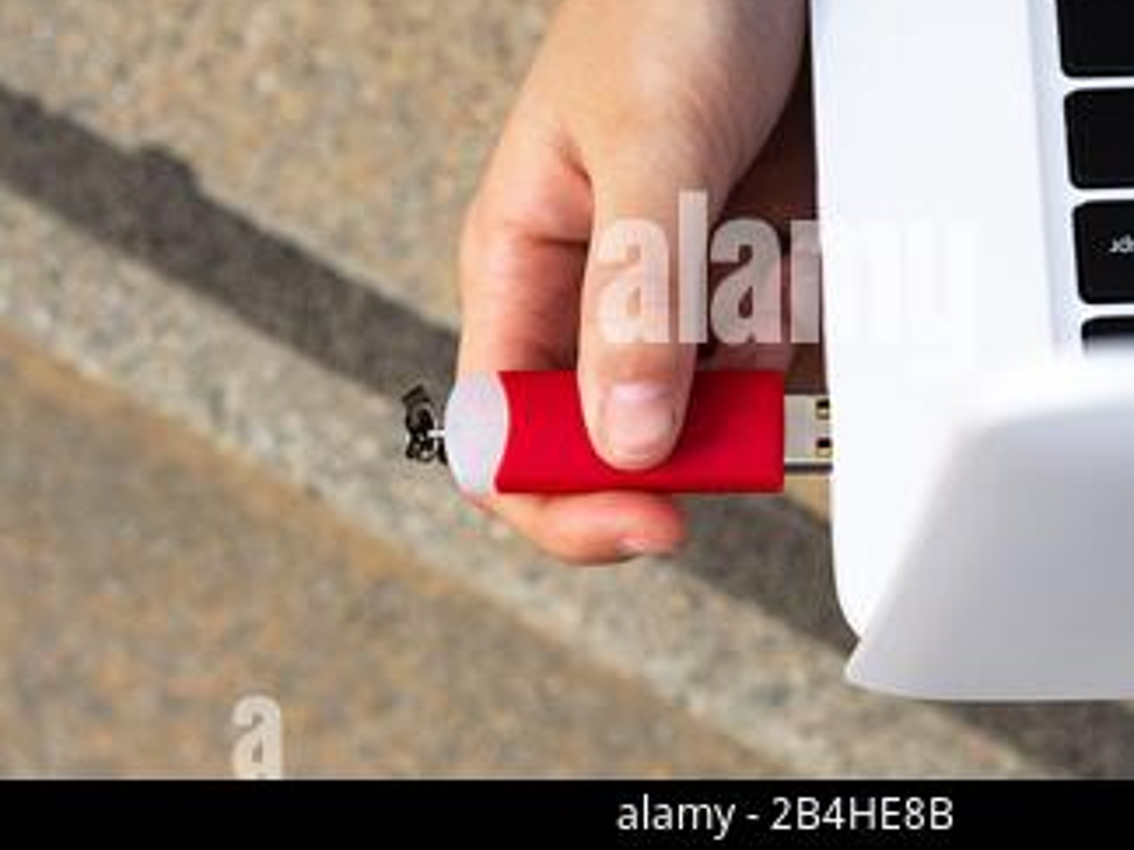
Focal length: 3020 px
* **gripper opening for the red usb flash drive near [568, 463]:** 0.7 inches
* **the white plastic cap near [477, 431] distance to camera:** 17.3 inches
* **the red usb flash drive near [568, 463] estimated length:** 2.4 inches
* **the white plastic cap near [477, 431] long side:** 0.7 inches
